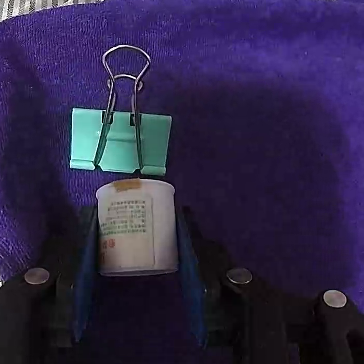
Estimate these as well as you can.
1. How far away does the purple towel located at (271,138) sit from the point where this was shot? Give it in cm.
15.5 centimeters.
2. the small white jar located at (137,226) broader than 4.6 centimeters
Yes or no?
No.
3. Which object lies further away from the lens, the mint binder clip located at (120,145) or the small white jar located at (137,226)?
The mint binder clip.
